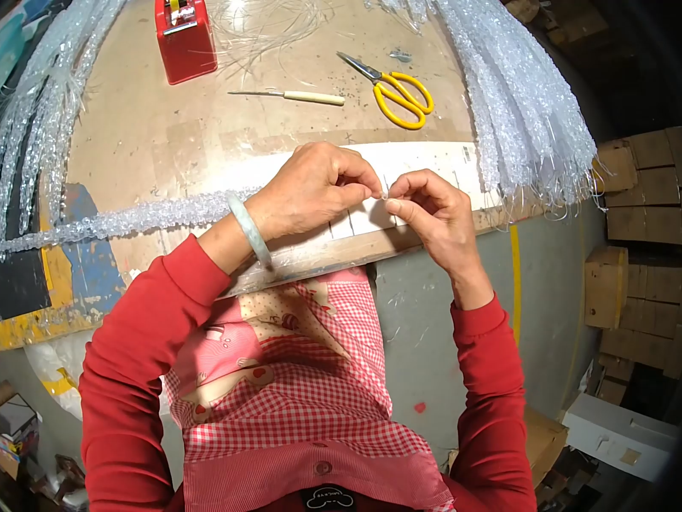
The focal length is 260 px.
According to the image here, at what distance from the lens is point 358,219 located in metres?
0.32

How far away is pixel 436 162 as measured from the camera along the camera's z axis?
1.167ft

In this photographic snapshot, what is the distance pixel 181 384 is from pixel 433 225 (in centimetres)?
44.7

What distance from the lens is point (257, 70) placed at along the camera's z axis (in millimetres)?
276

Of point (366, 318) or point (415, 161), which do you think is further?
point (366, 318)

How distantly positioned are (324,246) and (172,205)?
17.7 centimetres

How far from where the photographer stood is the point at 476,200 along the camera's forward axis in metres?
0.38

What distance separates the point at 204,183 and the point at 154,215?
71 mm

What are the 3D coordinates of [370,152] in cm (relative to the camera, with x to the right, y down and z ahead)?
(4.0, -13.6, 32.7)

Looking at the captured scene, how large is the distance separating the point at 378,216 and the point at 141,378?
31.6 centimetres

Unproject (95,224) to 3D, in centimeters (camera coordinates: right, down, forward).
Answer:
(-26.9, -3.7, 19.3)

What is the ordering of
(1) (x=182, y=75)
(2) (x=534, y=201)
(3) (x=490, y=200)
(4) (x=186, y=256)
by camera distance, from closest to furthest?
1. (4) (x=186, y=256)
2. (1) (x=182, y=75)
3. (3) (x=490, y=200)
4. (2) (x=534, y=201)

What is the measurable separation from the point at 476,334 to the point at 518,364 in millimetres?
83

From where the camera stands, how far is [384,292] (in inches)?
42.55

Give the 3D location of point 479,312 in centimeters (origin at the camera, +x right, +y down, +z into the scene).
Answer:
(16.5, 6.6, 27.5)

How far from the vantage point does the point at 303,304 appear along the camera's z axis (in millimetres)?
473

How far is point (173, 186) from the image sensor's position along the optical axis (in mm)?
253

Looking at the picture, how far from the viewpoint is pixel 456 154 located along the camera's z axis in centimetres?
37.0

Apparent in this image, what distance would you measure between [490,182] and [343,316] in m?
0.36

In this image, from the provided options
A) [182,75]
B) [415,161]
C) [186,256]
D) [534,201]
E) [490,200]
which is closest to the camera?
[186,256]

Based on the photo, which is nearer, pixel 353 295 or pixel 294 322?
pixel 294 322

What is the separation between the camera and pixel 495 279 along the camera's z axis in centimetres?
123.5
